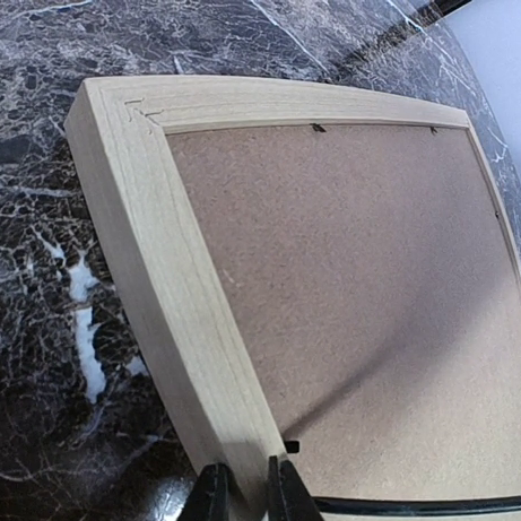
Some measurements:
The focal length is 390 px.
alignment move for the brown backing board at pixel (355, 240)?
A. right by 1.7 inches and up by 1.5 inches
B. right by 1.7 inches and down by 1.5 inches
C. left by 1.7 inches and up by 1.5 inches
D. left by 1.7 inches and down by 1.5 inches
A. right by 1.7 inches and up by 1.5 inches
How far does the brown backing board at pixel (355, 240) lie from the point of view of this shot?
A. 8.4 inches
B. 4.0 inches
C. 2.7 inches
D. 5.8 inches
D. 5.8 inches
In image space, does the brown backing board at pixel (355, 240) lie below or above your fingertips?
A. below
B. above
B. above
